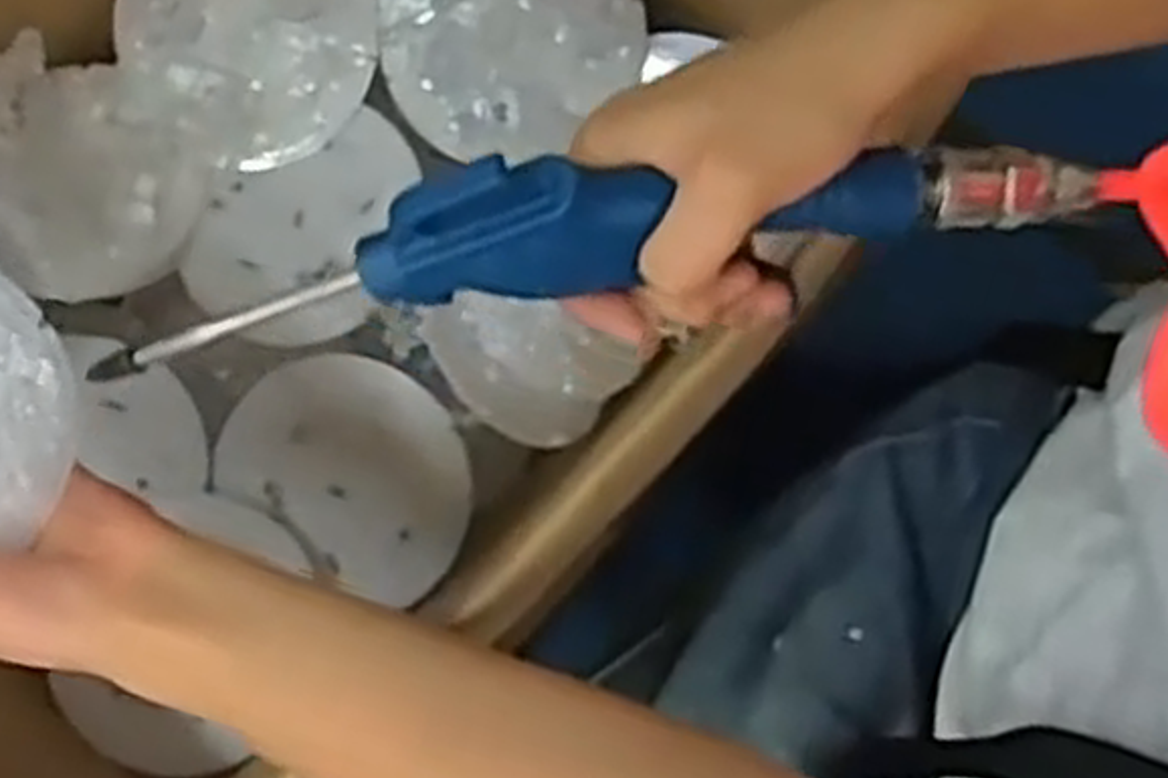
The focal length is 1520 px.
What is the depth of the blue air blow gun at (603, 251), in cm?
41.5
